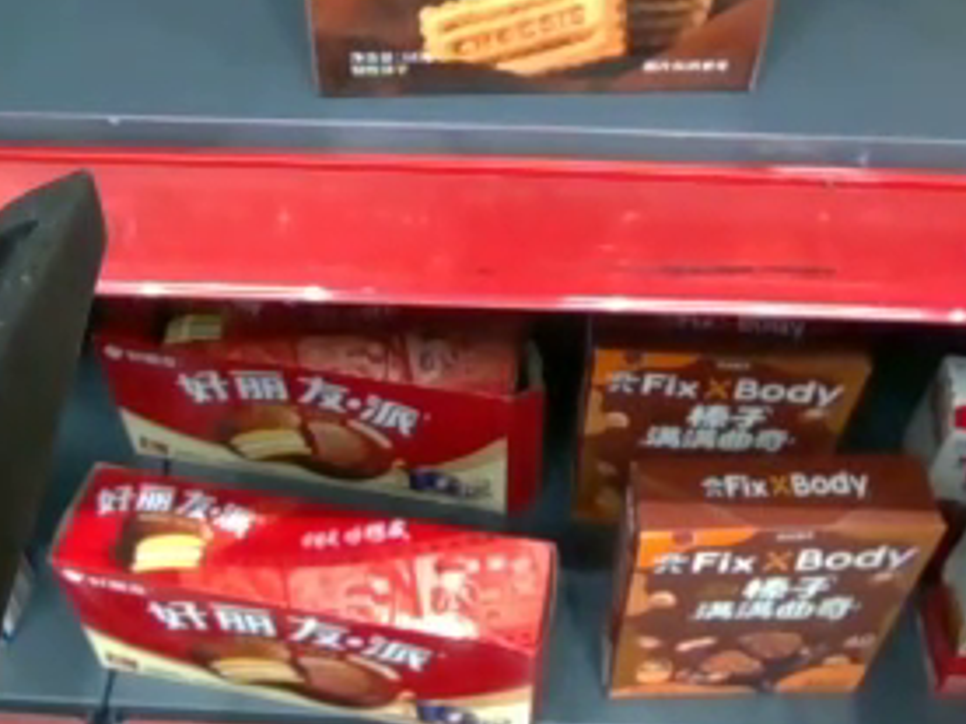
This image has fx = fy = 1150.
**Question:** If the camera had to dodge the brown box at (771, 547), which way should it dodge, left or right?
**Answer:** left

**Question:** Which direction, right or left, would you tug the brown box at (771, 547) to get it farther from the middle of the image?
**Answer:** right

